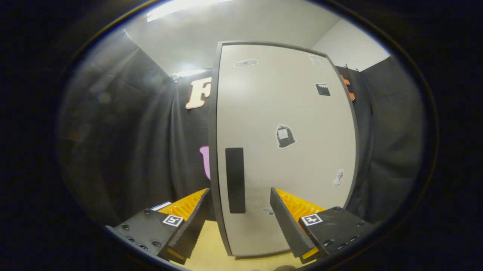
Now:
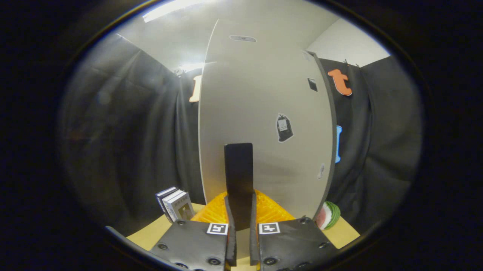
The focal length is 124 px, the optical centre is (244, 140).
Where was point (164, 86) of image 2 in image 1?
[161, 89]
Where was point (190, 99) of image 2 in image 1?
[186, 105]
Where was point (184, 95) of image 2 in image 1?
[180, 100]
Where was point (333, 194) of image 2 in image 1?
hidden
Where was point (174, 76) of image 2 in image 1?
[171, 80]
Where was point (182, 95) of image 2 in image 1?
[177, 99]
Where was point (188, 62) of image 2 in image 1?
[186, 65]
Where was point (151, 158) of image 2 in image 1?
[144, 166]
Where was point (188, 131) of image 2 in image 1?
[184, 138]
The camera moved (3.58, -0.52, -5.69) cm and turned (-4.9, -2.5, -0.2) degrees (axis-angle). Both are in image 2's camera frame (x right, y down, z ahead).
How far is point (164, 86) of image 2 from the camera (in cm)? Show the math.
Same point in image 1: (161, 89)
Lens distortion: too large to triangulate
Depth by eye: about 70.0 cm
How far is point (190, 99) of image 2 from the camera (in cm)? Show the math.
Same point in image 1: (186, 105)
Lens distortion: too large to triangulate
Depth by eye: about 87.0 cm
